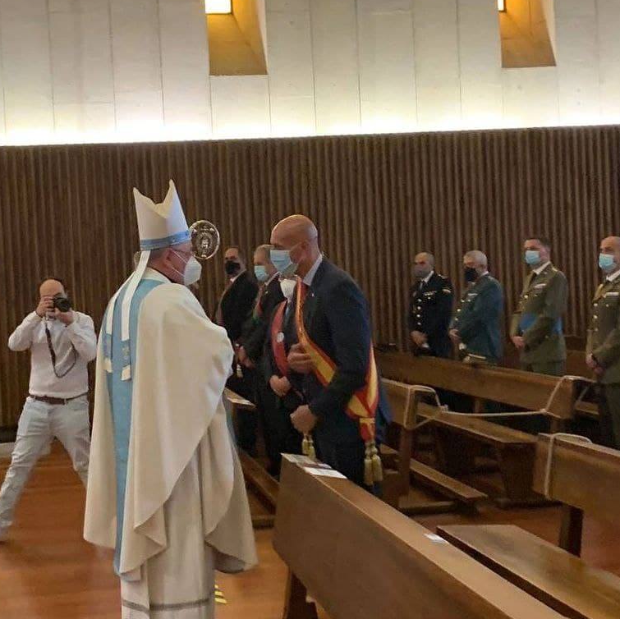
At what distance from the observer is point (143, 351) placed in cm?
402

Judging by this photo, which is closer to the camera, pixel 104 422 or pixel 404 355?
pixel 104 422

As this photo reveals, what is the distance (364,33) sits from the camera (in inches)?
448

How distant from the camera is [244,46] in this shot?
453 inches

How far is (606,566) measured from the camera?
17.7 feet

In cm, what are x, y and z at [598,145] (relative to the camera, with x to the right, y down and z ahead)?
(299, -170, 1173)

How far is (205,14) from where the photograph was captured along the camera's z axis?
11179 mm

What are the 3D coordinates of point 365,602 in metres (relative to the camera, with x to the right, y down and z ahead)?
(0.15, 0.79, 3.04)

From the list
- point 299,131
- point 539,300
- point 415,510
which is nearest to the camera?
point 415,510

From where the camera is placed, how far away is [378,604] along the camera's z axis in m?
2.93

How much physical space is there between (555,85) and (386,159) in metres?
1.98

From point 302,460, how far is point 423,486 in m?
3.45

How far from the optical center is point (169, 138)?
439 inches

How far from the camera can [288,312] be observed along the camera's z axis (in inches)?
213

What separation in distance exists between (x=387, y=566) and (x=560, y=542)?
154cm

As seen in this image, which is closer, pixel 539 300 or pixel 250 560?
pixel 250 560

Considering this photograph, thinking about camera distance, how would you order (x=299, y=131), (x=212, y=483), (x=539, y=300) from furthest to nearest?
(x=299, y=131) > (x=539, y=300) > (x=212, y=483)

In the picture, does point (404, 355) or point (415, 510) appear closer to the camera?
point (415, 510)

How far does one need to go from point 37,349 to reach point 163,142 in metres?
4.89

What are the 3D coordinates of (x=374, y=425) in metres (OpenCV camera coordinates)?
(0.25, 0.45, 4.36)

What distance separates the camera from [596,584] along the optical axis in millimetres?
3607

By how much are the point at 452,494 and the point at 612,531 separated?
38.1 inches

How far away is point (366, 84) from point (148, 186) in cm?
243
